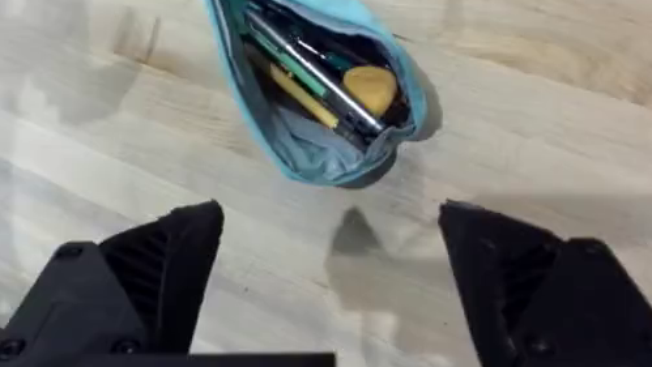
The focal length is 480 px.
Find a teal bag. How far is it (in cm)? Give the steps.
Position in the image: (318, 158)
Edge pixels: (232, 86), (375, 18)
Size in pixels = √((375 − 232)² + (86 − 18)²) = 158 px
Real size ≈ 10.6 cm
Distance from the camera = focal length × real size / size in pixels = 480 × 10.6 / 158 = 32.2 cm
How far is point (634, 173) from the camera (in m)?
0.337
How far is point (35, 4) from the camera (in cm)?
48.2
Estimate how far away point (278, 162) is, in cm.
31.5
